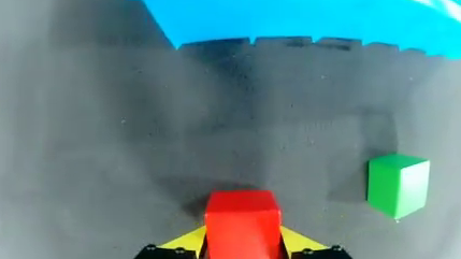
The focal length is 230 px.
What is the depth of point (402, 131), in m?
0.124
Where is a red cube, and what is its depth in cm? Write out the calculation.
Pixel: (241, 227)
Edge pixels: (205, 231), (282, 231)
Apparent span = 282 - 205 = 77 px
True span ~ 3.2 cm
Distance = focal length * true span / apparent span = 230 * 3.2 / 77 = 9.6 cm
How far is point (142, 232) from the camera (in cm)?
11.0
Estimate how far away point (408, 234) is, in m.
0.136
